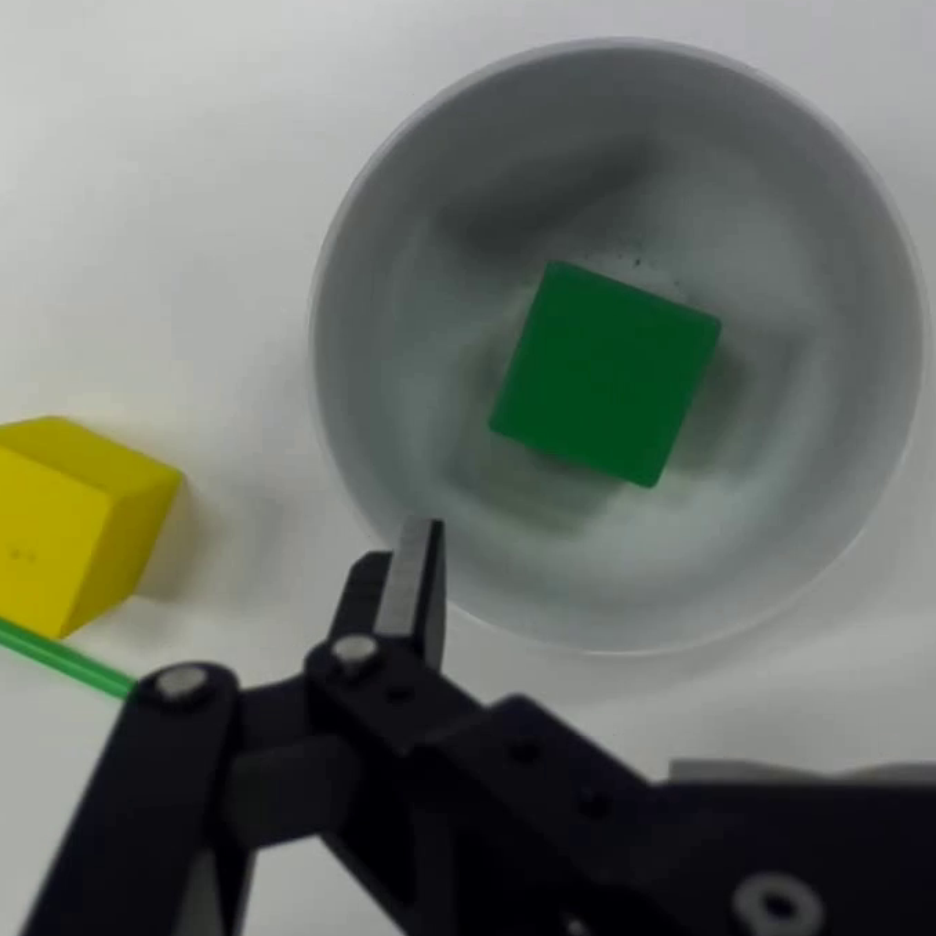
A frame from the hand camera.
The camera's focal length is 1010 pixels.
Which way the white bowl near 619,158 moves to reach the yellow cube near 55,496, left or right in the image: left.
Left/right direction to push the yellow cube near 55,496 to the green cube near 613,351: right.
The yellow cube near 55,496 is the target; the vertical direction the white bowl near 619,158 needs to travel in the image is down.
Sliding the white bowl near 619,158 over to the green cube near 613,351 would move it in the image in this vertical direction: down.
